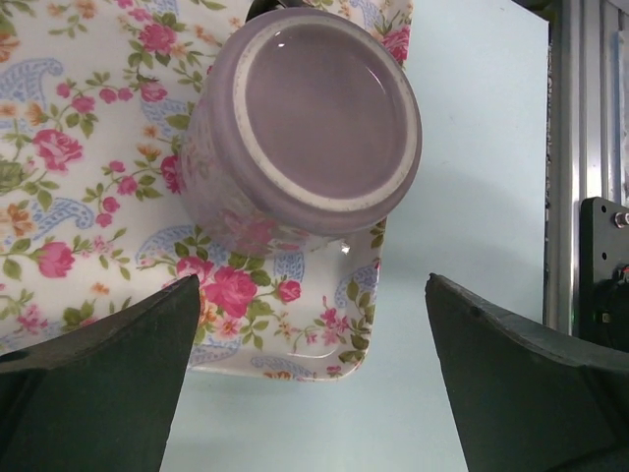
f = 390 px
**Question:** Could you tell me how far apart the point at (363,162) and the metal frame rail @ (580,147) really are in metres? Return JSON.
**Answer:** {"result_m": 0.291}

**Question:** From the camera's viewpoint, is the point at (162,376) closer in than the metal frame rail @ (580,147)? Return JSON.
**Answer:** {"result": true}

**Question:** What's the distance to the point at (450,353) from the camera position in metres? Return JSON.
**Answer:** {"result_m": 0.122}

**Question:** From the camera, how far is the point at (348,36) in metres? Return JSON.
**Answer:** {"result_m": 0.138}

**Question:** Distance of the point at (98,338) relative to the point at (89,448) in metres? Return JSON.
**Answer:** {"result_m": 0.022}

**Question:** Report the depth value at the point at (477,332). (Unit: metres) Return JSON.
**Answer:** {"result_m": 0.102}

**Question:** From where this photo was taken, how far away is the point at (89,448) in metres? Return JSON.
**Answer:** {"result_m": 0.078}

